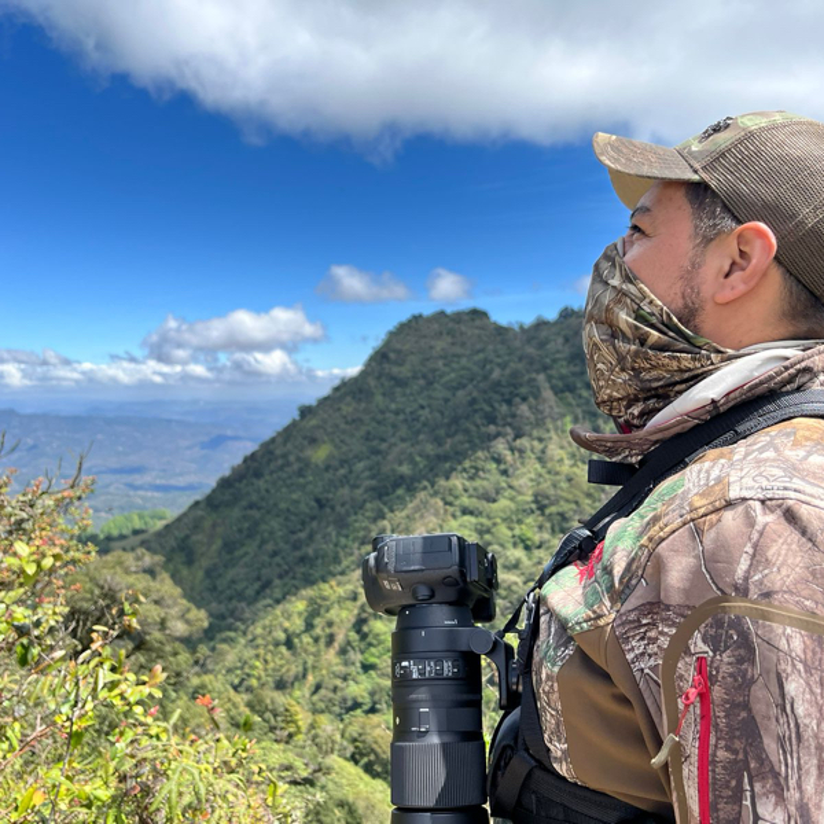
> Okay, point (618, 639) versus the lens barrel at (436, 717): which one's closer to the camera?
point (618, 639)
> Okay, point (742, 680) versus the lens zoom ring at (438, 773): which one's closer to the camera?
point (742, 680)
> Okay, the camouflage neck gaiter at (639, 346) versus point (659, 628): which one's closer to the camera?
point (659, 628)
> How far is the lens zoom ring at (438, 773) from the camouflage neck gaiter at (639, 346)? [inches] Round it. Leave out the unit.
20
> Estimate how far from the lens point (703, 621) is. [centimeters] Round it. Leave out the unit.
94
